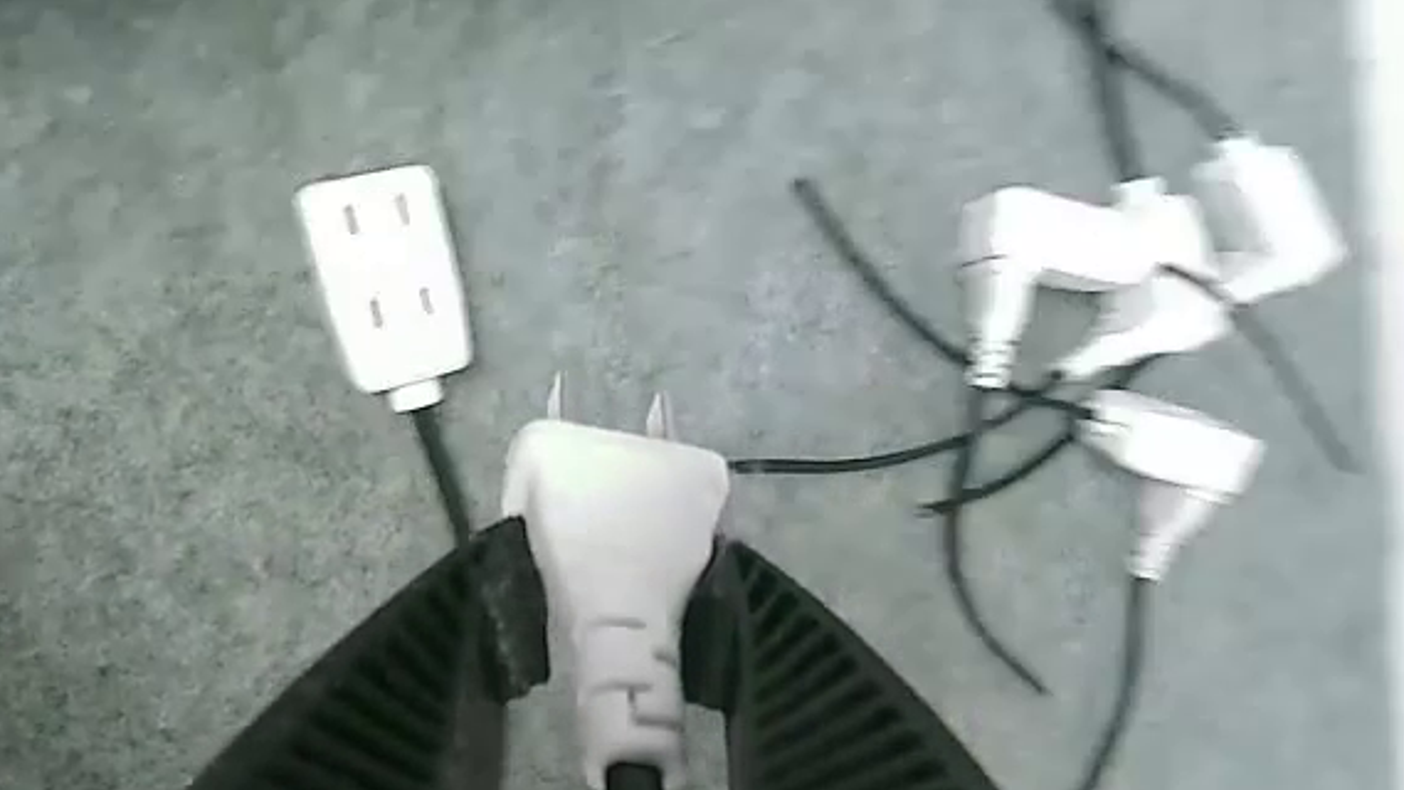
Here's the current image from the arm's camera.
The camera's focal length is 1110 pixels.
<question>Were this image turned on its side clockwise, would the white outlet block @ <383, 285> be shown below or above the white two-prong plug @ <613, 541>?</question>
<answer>above</answer>
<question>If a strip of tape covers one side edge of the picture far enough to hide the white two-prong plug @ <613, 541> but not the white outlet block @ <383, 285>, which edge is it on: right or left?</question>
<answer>right</answer>
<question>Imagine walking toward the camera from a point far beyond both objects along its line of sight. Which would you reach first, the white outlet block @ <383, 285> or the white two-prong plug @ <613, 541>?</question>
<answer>the white outlet block</answer>
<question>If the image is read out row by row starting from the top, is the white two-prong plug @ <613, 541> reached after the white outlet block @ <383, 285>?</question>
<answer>yes</answer>
